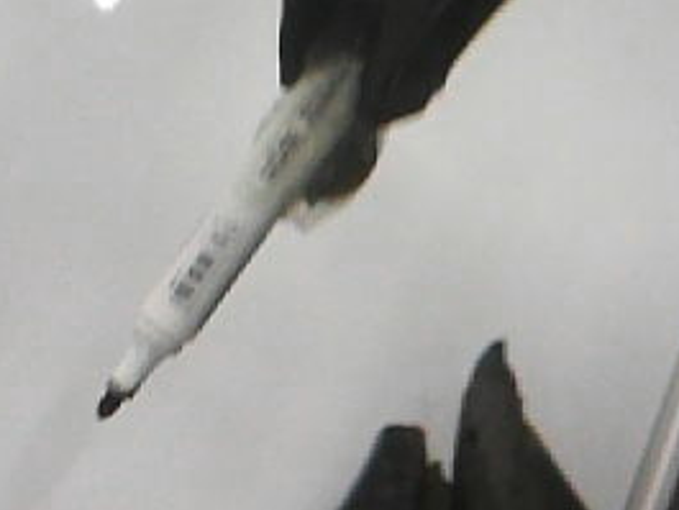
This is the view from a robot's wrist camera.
The distance from the camera to the spot at pixel x=347, y=408 comes out to 423 mm.
Of the spot at pixel x=588, y=67 and the spot at pixel x=239, y=365, the more distant from the viewpoint is the spot at pixel x=588, y=67.
In this image, the depth of the spot at pixel x=32, y=467 is roughly 381 mm.
The estimated depth of the spot at pixel x=144, y=337 from the camera is 294 mm.
Going straight from the spot at pixel x=32, y=467 to the spot at pixel x=347, y=408 covers 101 mm.
The picture puts the spot at pixel x=623, y=388 at a depth of 475 mm.
The spot at pixel x=144, y=337 lies at a distance from the spot at pixel x=108, y=162 of about 134 mm.
Along the camera's viewing axis, the spot at pixel x=108, y=162 is 415 mm out.
